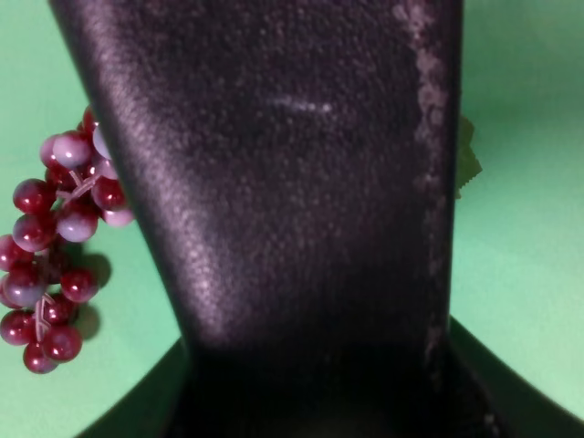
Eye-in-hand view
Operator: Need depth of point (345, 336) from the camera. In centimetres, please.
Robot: Approximately 8.7 centimetres.
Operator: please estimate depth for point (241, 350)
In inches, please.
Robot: I'd estimate 3.4 inches.
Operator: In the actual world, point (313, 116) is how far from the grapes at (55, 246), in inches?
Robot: Roughly 9.0 inches in a straight line.
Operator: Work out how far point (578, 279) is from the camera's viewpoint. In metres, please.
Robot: Close to 0.273 metres.
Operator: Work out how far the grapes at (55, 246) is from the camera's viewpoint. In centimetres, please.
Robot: It's roughly 27.0 centimetres from the lens.
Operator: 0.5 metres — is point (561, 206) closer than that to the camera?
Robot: Yes.
